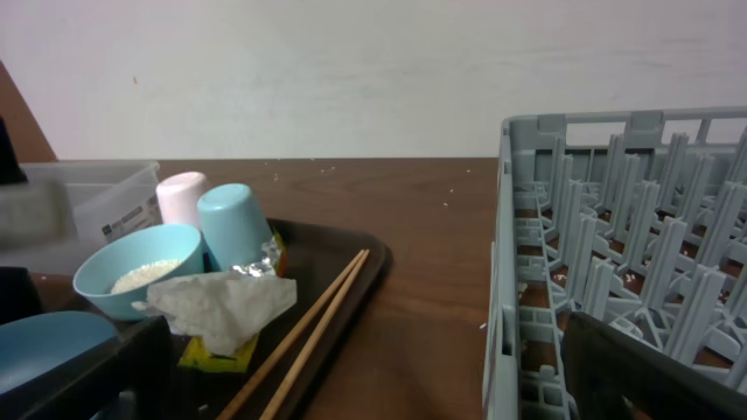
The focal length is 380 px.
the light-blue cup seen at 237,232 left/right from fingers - 0.136 meters to the left
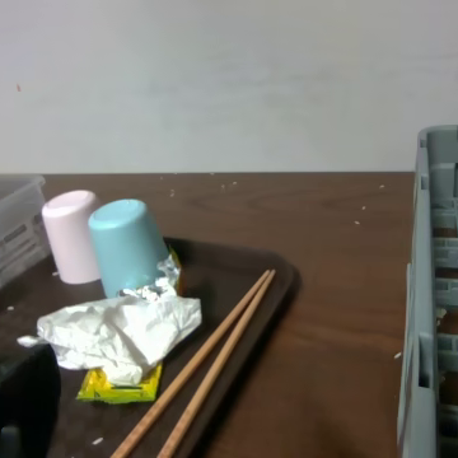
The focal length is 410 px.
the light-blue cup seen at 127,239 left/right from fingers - 0.136 meters to the left
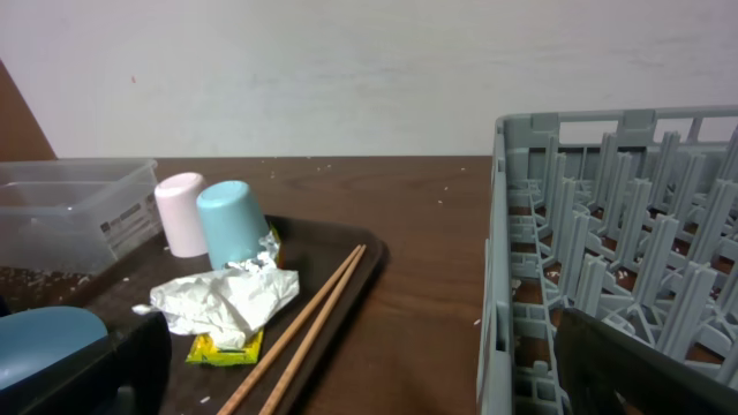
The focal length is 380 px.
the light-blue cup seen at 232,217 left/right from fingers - 0.136 meters to the left
